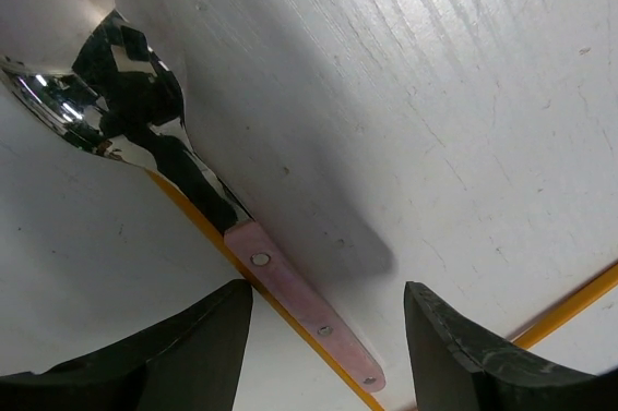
### The silver spoon located at (115, 107) sits on which side of the fingers, left or right? Tell me briefly.
Hmm, left.

### What's the camera's distance to the silver spoon located at (115, 107)? Tell me briefly.
Around 105 mm.

